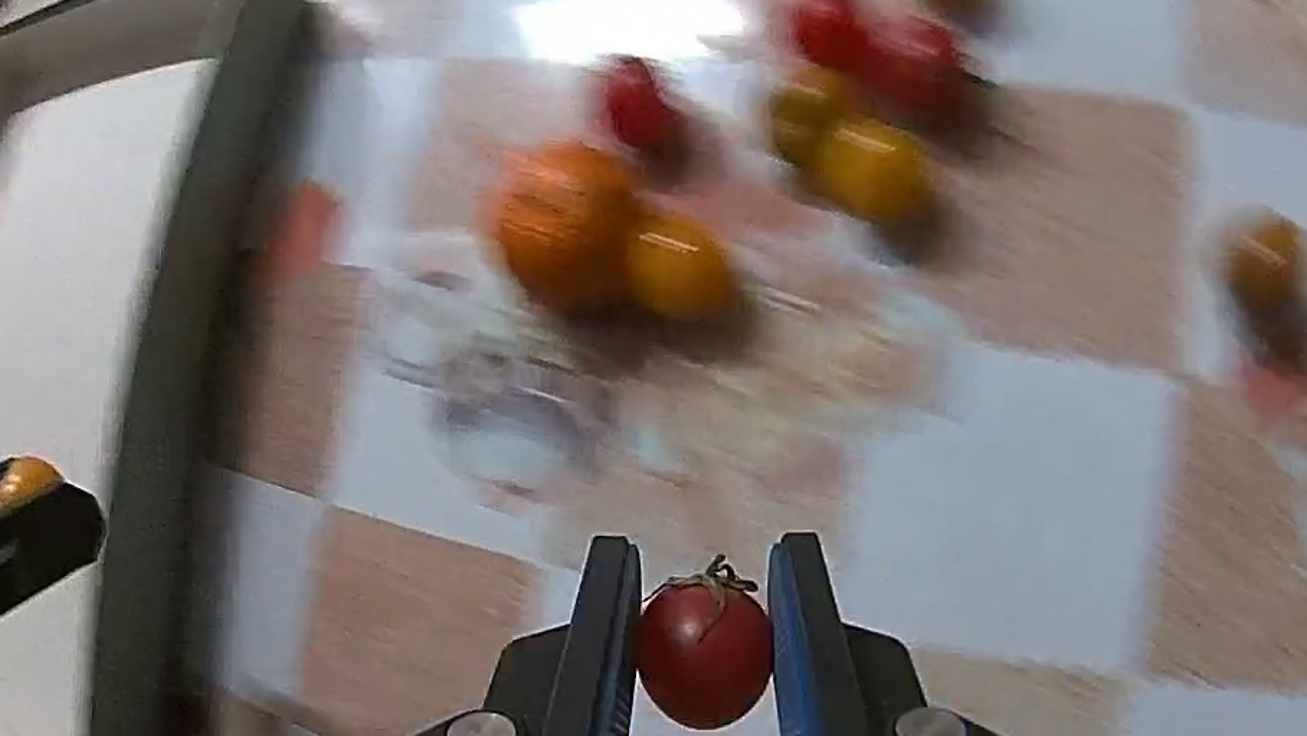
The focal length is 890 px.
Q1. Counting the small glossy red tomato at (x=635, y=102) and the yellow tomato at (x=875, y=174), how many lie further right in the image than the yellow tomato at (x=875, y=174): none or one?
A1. None.

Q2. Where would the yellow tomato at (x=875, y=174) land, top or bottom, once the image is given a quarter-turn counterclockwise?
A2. Top.

